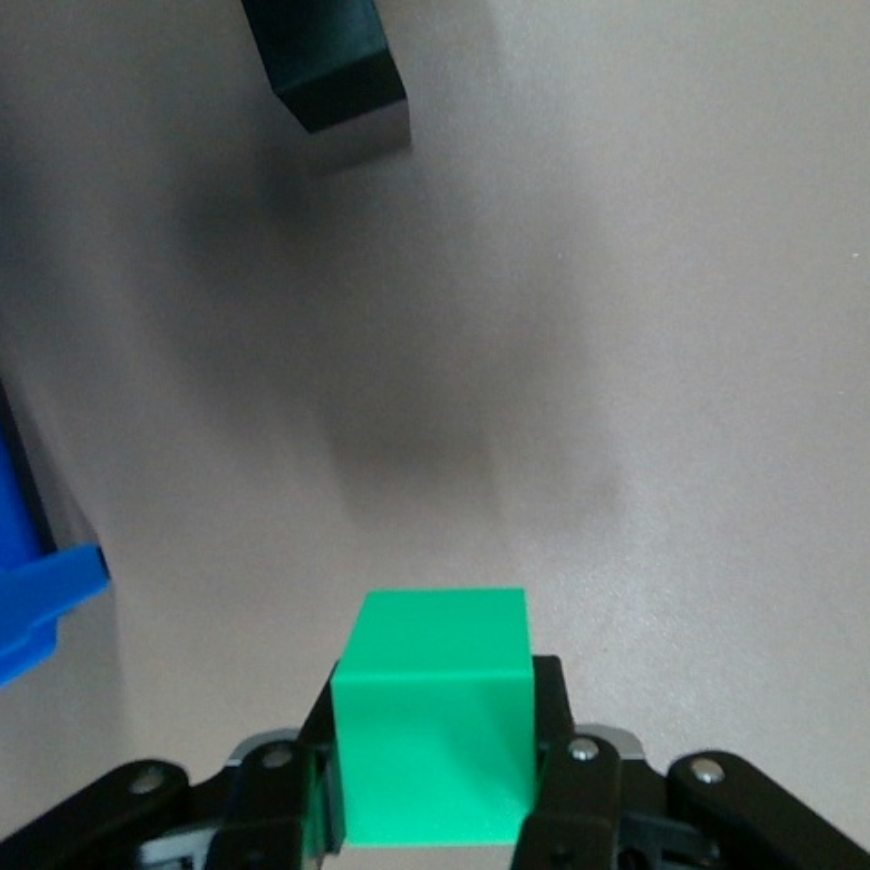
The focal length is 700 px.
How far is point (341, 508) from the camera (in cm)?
24.0
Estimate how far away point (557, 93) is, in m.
0.226
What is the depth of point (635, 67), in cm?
22.4
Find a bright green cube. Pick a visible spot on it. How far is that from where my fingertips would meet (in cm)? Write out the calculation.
Where the fingertips would meet: pixel (447, 693), depth ≈ 16.4 cm
Bright green cube: pixel (435, 671), depth ≈ 12.1 cm
Forward = object depth - fingertip depth = 12.1 - 16.4 = -4.3 cm
Right of the fingertips ≈ 0.1 cm
Down from the fingertips ≈ -2.0 cm
Total distance = √(forward² + right² + down²) = √((-4.3)² + 0.1² + (-2.0)²) = 4.7 cm
